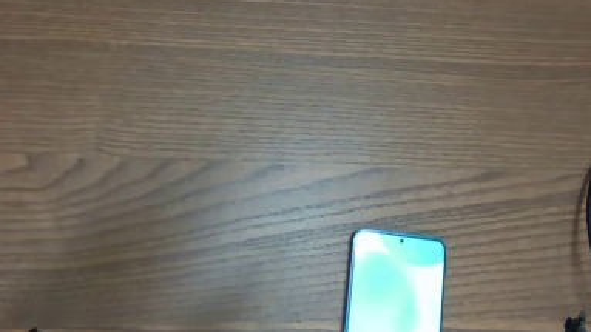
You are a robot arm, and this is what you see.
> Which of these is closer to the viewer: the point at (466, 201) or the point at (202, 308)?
The point at (202, 308).
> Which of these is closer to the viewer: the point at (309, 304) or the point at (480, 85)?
The point at (309, 304).
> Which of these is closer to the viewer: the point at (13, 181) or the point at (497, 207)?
The point at (13, 181).
